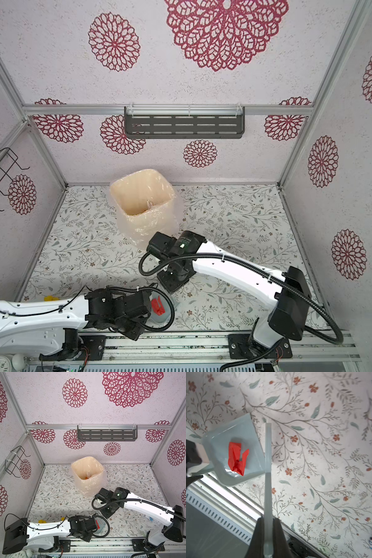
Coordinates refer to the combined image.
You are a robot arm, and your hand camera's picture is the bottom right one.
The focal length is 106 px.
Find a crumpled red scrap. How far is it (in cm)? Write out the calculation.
Position in the image: (237, 459)
Edge pixels: (233, 471), (240, 443)
Size in pixels = √((240 − 233)² + (471 − 443)²) = 29 px
Actual size ≈ 6.2 cm
Distance = focal length × actual size ÷ size in pixels = 106 × 6.2 ÷ 29 = 22.7 cm
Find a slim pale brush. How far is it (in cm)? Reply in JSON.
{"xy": [268, 487], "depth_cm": 11.6}
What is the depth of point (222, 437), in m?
0.24
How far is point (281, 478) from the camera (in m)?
0.26
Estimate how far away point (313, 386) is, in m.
0.21
